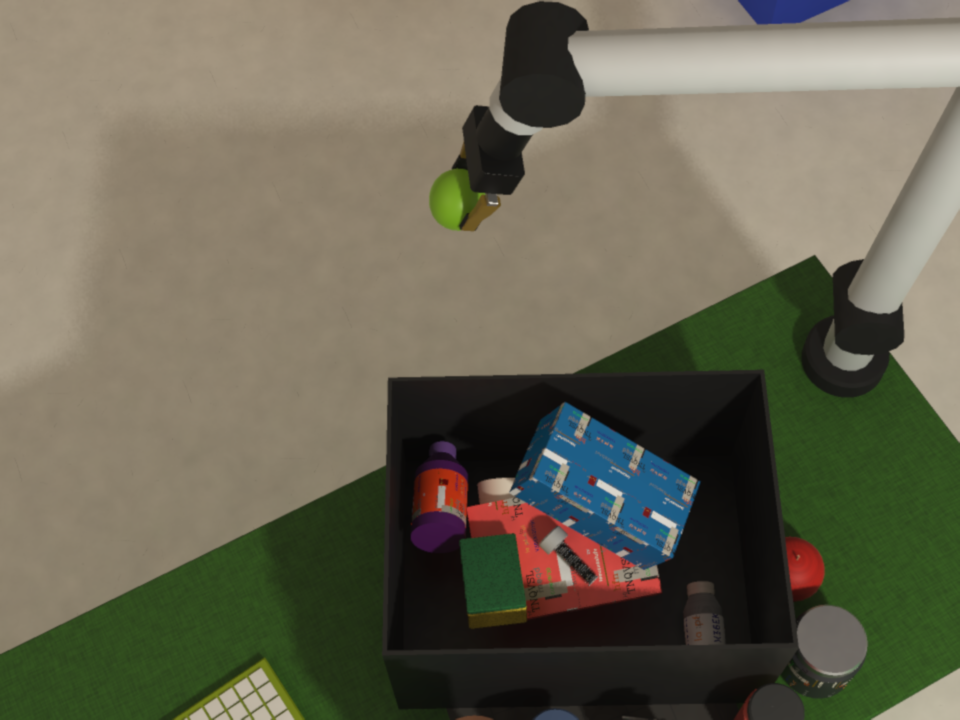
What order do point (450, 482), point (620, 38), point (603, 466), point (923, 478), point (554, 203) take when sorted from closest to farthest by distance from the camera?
point (620, 38), point (603, 466), point (450, 482), point (923, 478), point (554, 203)

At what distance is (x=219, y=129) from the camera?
8.840 ft

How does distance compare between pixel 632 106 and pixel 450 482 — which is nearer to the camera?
pixel 450 482

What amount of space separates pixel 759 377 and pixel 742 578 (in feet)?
0.851

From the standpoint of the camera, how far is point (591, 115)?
2.692m

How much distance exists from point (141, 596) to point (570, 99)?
30.49 inches

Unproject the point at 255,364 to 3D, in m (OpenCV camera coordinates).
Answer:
(-0.405, 0.008, 2.448)

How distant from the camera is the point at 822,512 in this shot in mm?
1599

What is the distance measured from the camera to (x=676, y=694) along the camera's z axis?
1.458 metres

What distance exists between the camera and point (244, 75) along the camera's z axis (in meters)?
2.756

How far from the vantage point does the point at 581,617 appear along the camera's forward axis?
1.542 m

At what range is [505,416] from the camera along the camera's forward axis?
1.525 metres

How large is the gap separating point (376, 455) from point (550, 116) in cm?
120.5

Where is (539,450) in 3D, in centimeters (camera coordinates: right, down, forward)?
(6.1, 9.2, 138.7)

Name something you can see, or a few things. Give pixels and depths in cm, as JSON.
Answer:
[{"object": "sponge", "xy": [493, 581], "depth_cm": 141.0}]

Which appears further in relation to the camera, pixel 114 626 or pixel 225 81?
pixel 225 81

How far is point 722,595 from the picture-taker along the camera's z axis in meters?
1.551

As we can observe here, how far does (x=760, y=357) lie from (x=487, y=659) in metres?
0.585
